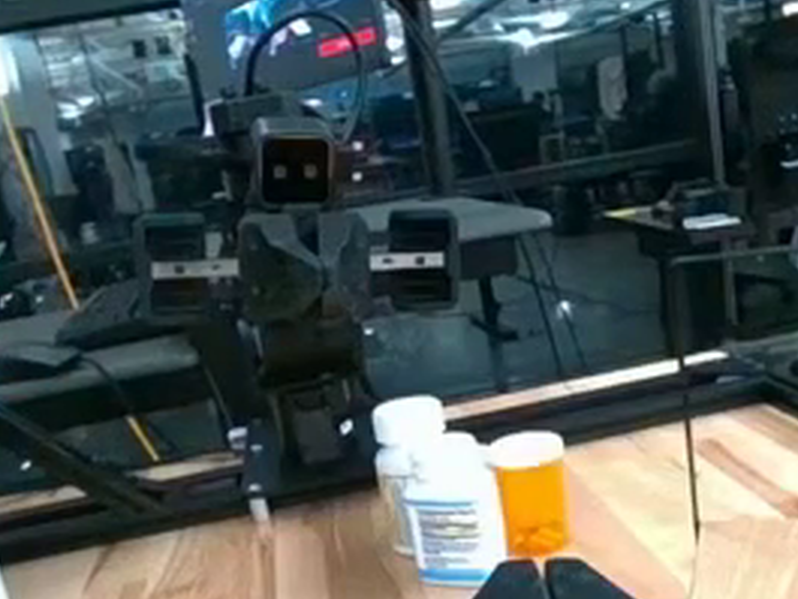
> width of the white bottle @ [453, 504]? Tell me briefly.
Looks like 5.4 cm.
> How long is it, the white bottle @ [453, 504]? Answer in a sentence.
I'd say 8.5 cm.
> Could you estimate how far the white bottle @ [453, 504] is from the camera? Tell me briefly.
About 55.2 cm.
